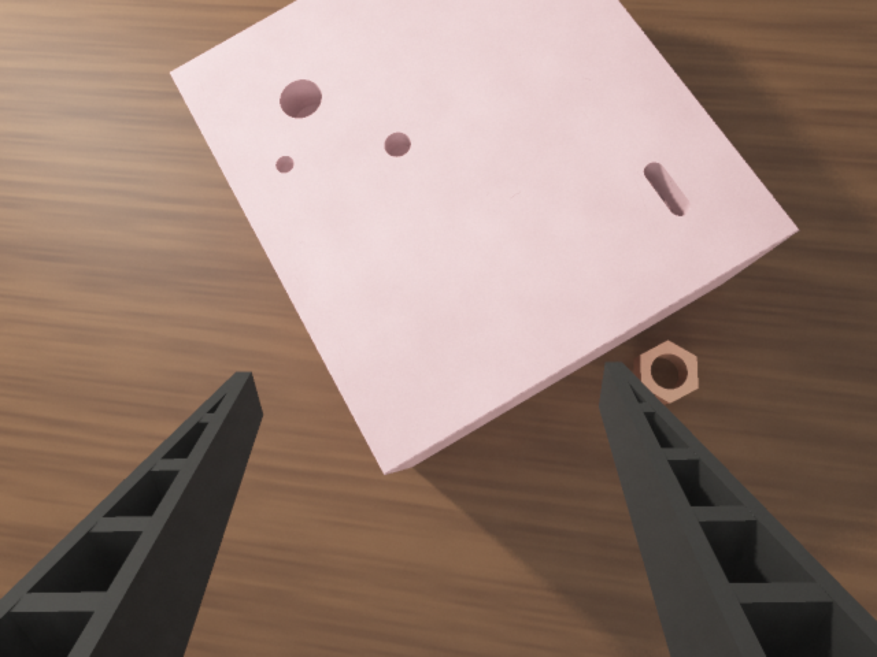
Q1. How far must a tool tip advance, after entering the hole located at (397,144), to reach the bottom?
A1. 0.011m.

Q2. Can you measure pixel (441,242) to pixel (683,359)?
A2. 0.130m.

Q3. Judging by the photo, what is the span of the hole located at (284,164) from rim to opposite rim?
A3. 0.008m.

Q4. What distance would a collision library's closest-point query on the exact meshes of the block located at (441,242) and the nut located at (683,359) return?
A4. 0.010m.

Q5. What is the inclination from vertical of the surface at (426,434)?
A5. 90 degrees.

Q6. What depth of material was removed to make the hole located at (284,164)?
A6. 0.005m.

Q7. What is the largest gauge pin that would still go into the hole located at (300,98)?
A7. 0.018m.

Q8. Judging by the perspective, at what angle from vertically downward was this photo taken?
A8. 13 degrees.

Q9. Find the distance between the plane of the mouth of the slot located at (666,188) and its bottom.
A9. 0.015m.

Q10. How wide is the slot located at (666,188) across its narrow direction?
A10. 0.008m.

